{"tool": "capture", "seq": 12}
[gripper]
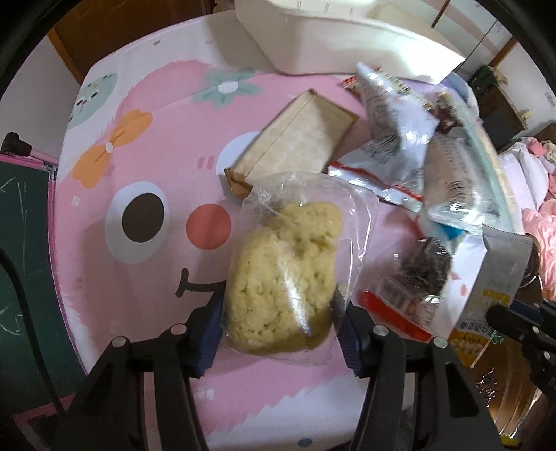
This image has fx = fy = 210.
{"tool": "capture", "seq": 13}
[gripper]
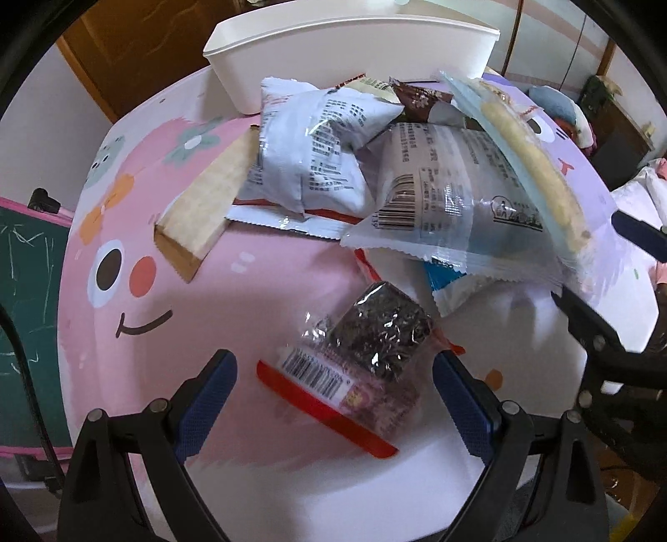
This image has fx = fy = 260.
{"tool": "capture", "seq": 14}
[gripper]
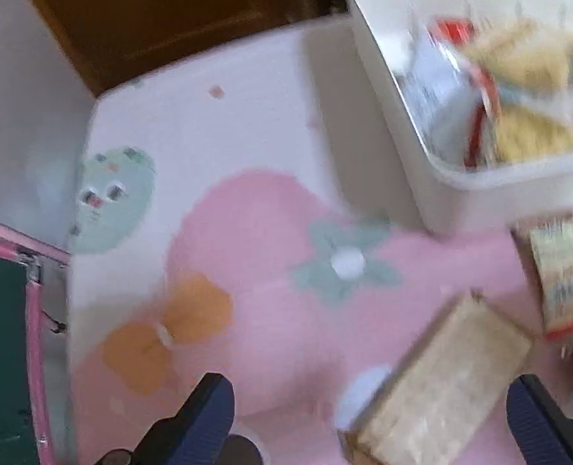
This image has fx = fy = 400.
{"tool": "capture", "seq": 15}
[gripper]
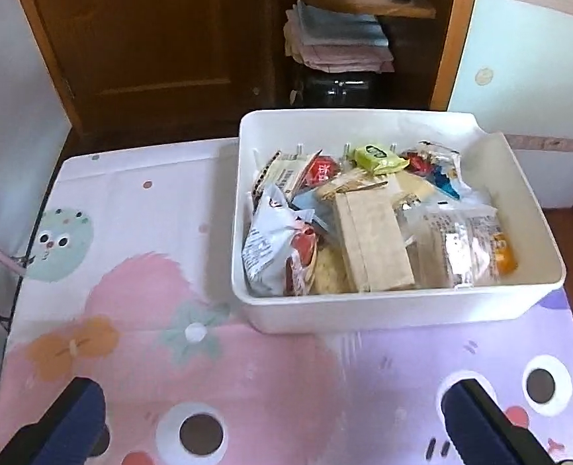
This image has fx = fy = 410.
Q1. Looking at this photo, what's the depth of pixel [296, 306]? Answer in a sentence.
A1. It's about 33 centimeters away.

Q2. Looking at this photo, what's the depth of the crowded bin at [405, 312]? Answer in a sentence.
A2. The depth is 36 centimeters.

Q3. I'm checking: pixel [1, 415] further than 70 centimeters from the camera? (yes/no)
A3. no

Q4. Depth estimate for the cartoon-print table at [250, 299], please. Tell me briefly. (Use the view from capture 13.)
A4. Around 15 centimeters.

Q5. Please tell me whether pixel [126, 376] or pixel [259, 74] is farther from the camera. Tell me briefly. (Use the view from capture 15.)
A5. Pixel [259, 74], by depth.

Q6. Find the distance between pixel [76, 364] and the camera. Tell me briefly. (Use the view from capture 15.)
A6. 37 centimeters, roughly.

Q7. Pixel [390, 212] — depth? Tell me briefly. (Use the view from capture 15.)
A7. 39 centimeters, roughly.

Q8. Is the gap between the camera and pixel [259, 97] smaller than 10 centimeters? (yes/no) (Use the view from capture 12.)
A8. no

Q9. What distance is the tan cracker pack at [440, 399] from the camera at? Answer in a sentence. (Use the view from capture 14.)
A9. Its depth is about 20 centimeters.

